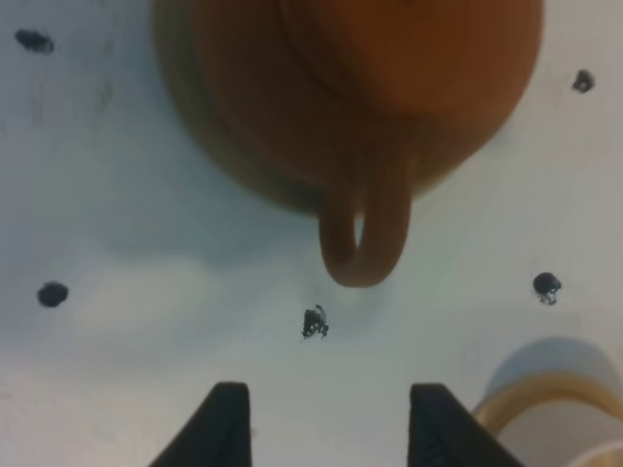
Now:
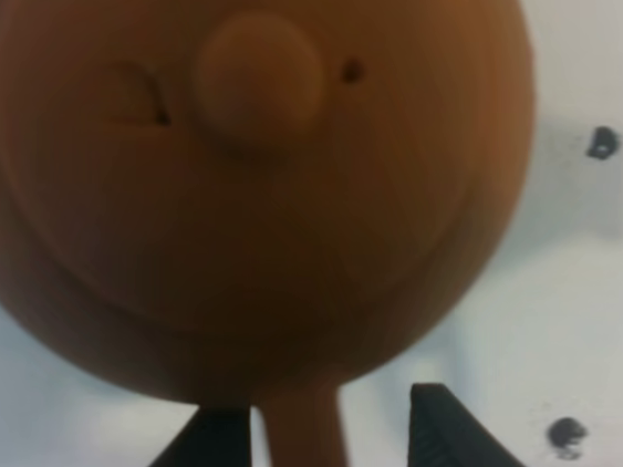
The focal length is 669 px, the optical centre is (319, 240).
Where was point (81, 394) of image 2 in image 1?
[224, 200]
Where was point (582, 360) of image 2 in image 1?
[561, 230]
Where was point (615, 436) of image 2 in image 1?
[579, 290]
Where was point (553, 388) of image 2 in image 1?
[539, 248]
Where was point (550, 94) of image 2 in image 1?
[556, 39]
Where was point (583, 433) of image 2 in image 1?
[557, 284]
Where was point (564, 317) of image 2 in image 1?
[552, 197]
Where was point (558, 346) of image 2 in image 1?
[545, 218]
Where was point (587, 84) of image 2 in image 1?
[580, 36]
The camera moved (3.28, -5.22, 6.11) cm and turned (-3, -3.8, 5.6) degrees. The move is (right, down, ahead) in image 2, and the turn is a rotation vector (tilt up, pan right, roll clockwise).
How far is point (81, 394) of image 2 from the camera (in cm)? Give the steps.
Same point in image 1: (224, 200)
Lens distortion: small
With the camera's turn undone = (224, 200) rotated by (3, 3.8, -5.6) degrees = (263, 172)
Parallax in y = 172 - 394 = -222 px
Pixels from centre = 172 - 240 = -68 px
Depth = (focal length × move down - pixels from centre × move ahead) / parallax = (669 × (-5.22) - (-68) × 6.11) / (-222) = (-3492.18 - (-415.48)) / (-222) = -3076.7 / (-222) = 13.9 cm
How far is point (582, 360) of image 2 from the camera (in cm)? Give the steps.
Same point in image 1: (561, 230)
Lens distortion: small
With the camera's turn undone = (561, 230) rotated by (3, 3.8, -5.6) degrees = (609, 168)
Parallax in y = 168 - 360 = -192 px
Pixels from centre = 168 - 240 = -72 px
Depth = (focal length × move down - pixels from centre × move ahead) / parallax = (669 × (-5.22) - (-72) × 6.11) / (-192) = (-3492.18 - (-439.92)) / (-192) = -3052.26 / (-192) = 15.9 cm
